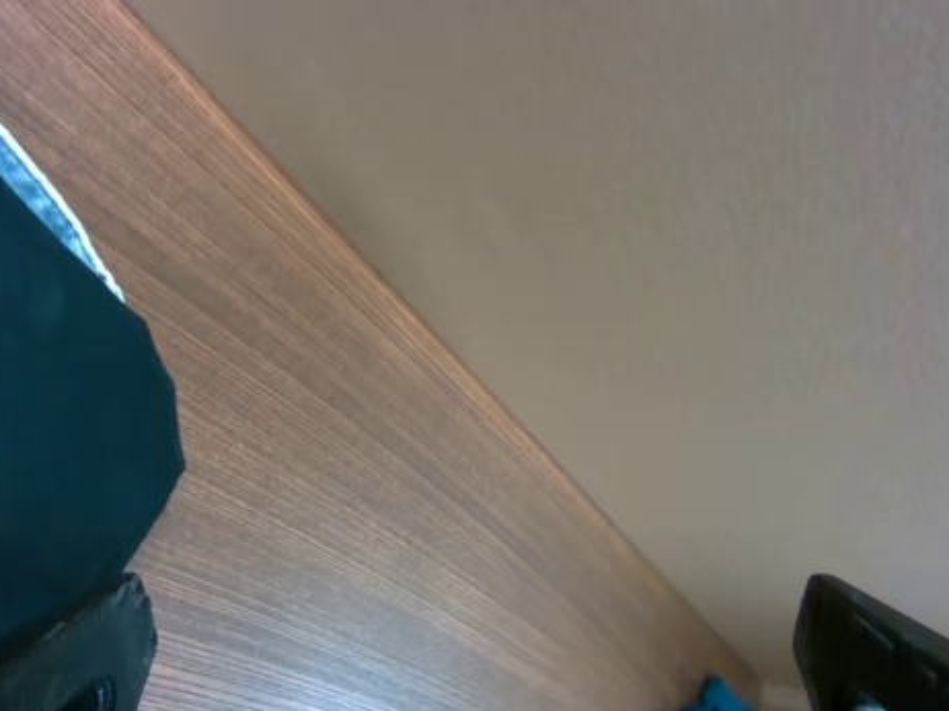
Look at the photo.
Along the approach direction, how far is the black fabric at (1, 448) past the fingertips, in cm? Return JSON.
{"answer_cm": 8.2}
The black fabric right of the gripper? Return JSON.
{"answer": false}
